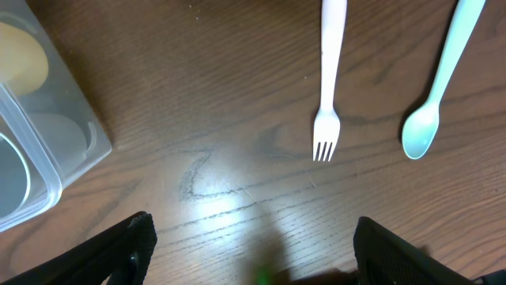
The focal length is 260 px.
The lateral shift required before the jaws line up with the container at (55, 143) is 5.6 inches to the left.
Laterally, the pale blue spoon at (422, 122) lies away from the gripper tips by 6.6 inches to the right.
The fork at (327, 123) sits 7.0 inches from the gripper's fingertips.
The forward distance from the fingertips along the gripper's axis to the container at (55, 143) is 3.8 inches.
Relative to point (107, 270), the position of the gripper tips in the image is higher.
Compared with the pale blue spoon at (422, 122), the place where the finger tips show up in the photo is lower.
